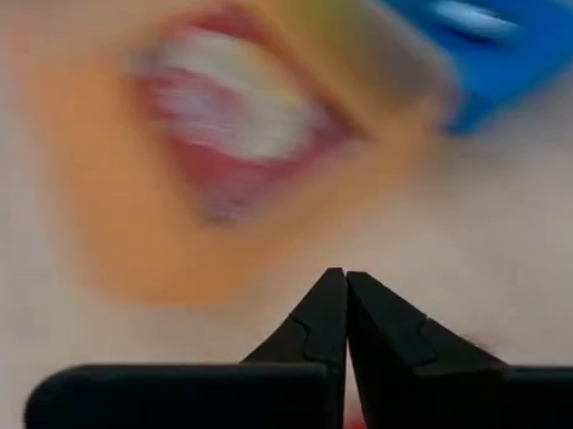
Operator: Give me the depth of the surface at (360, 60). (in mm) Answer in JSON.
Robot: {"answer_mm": 251}
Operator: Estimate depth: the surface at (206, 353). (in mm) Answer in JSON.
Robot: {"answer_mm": 205}
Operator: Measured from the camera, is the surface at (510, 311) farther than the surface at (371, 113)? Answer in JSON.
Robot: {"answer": false}
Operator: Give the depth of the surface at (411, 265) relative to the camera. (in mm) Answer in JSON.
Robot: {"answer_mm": 208}
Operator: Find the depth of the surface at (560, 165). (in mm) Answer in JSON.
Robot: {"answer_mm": 219}
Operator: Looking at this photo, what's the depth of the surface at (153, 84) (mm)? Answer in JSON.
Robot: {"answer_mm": 274}
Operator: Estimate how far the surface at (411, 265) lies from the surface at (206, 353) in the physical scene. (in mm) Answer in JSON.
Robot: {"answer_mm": 117}
